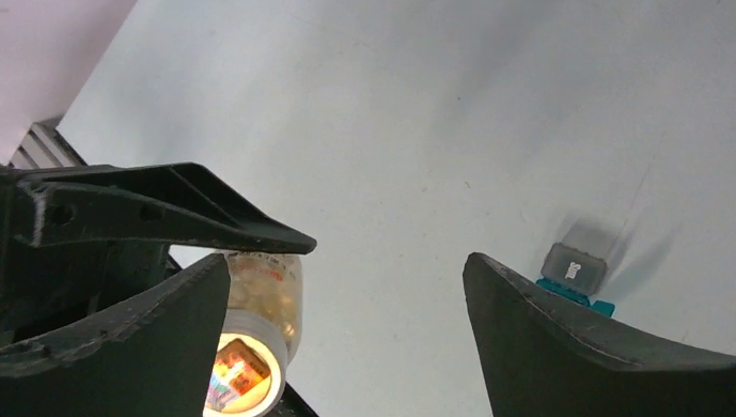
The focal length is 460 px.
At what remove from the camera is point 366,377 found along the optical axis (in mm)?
398

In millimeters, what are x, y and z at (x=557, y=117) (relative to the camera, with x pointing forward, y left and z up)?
(386, -156, 76)

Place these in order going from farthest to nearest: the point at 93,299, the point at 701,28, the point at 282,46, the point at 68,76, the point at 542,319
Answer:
the point at 68,76 > the point at 282,46 > the point at 701,28 > the point at 93,299 > the point at 542,319

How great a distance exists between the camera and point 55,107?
0.68m

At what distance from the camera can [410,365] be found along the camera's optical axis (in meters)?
0.39

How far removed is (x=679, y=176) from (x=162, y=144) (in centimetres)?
52.8

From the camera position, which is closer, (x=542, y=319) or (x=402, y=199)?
(x=542, y=319)

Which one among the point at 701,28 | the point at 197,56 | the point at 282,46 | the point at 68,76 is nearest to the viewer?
the point at 701,28

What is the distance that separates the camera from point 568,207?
1.204ft

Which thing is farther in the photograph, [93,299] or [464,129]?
[464,129]

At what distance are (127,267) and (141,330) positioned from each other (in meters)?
0.15

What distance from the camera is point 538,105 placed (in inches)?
15.49

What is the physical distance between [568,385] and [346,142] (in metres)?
0.39

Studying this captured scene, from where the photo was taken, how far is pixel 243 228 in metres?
0.21

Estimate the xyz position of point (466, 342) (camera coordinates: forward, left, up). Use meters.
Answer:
(0.373, -0.079, -0.108)

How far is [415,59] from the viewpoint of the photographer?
449mm

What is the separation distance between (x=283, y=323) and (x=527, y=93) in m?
0.31

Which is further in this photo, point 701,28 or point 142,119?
point 142,119

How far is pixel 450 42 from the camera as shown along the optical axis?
1.437ft

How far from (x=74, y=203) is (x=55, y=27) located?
0.63m

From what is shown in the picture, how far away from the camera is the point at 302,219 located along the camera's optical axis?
45.6cm

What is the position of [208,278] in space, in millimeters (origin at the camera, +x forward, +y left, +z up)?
(124, 44, -19)

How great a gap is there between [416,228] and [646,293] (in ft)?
0.59
